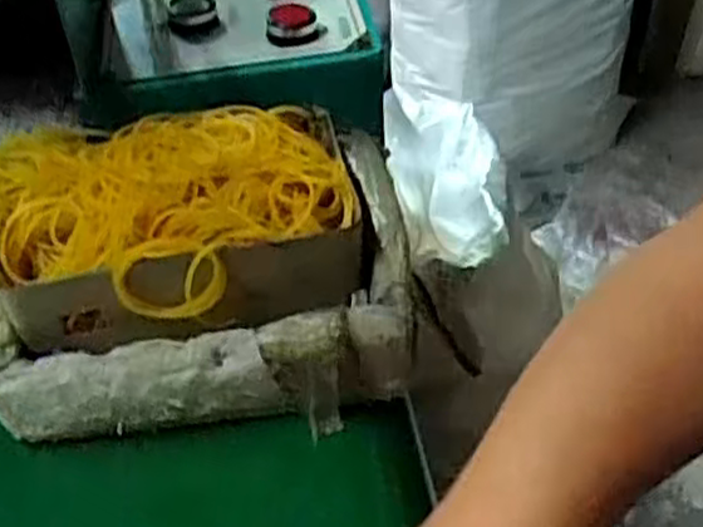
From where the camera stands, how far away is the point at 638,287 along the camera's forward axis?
0.353 meters

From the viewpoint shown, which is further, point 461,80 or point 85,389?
point 461,80

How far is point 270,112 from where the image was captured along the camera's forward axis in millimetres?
460

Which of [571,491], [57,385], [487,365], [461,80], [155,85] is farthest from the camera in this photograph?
[461,80]

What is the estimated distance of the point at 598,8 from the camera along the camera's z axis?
147.9 cm

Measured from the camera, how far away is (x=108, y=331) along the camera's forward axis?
1.350ft

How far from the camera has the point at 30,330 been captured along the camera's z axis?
411 mm

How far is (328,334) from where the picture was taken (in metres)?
0.397

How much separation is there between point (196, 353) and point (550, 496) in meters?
0.174

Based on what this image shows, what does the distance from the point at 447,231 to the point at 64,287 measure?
39.1 centimetres

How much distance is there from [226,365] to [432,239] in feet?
1.130

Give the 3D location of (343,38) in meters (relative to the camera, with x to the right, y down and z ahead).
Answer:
(-0.005, -0.125, 0.508)

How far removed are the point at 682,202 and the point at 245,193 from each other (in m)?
1.463

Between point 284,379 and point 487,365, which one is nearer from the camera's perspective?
point 284,379

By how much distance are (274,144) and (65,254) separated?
111mm

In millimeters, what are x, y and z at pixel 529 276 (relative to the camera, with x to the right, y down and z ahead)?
(152, 11, 789)

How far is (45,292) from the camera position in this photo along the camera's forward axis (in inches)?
15.88

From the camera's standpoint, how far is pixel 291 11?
0.503m

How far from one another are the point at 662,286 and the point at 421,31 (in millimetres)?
1202

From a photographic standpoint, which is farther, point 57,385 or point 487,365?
point 487,365

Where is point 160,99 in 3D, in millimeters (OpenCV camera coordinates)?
(-101, -86, 478)

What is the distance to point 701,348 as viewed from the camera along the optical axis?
340 mm

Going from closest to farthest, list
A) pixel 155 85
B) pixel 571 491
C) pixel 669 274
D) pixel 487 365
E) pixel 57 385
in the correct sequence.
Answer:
pixel 571 491 → pixel 669 274 → pixel 57 385 → pixel 155 85 → pixel 487 365
